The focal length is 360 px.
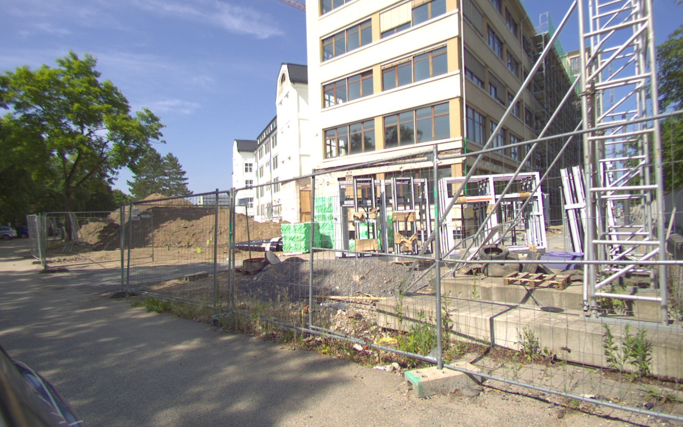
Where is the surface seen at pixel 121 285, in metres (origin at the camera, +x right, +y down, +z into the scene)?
(-5.81, 1.86, 9.49)

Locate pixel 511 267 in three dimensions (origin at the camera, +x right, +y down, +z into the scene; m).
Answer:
(2.92, 0.90, 6.32)

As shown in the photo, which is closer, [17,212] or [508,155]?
[508,155]

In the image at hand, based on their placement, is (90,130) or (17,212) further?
(17,212)

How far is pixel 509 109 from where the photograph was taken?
4.02m

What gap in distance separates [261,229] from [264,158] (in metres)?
55.0

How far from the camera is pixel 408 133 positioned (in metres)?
35.7

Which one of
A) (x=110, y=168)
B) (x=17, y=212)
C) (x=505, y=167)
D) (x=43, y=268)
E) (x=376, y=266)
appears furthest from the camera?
(x=17, y=212)

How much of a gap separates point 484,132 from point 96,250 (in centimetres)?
2770

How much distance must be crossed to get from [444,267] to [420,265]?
3.12 ft

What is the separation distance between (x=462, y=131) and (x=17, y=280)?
904 inches

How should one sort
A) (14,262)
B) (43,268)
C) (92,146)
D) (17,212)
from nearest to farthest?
(43,268) → (14,262) → (92,146) → (17,212)

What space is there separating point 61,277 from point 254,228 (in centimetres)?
1020

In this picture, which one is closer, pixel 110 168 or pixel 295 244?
pixel 295 244

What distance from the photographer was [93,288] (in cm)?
885

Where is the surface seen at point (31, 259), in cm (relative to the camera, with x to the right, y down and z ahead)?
(-1458, 209, 1676)

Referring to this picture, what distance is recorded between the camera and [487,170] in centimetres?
2799

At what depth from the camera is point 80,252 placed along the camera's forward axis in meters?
18.7

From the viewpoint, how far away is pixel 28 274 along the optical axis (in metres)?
11.7

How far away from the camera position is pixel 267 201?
72035 mm

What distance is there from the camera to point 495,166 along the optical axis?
29.4 metres

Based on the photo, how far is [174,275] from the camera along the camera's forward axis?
35.4ft

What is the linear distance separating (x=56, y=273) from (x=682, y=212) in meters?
16.5
